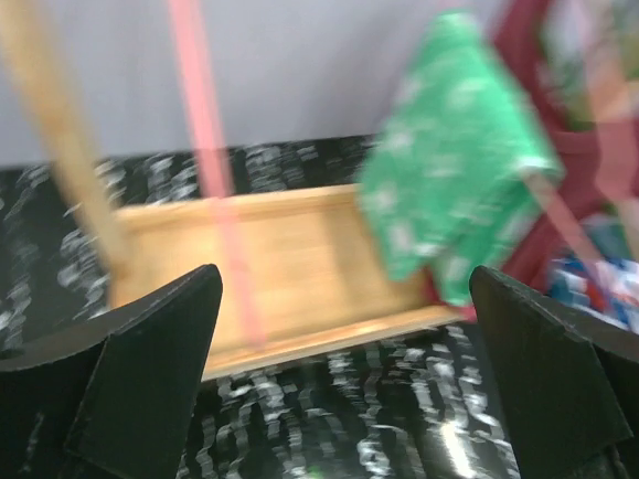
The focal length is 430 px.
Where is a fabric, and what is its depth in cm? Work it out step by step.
Location: (447, 204)
Edge pixels: (407, 276), (508, 76)
Span in pixels = sqrt((508 - 407)^2 + (276 - 76)^2) = 224 px
Physical span: about 23.4 cm
Distance from the camera = focal length * physical span / span in pixels = 430 * 23.4 / 224 = 44.9 cm
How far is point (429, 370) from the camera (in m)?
0.612
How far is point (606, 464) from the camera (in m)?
0.075
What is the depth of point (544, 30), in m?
0.450
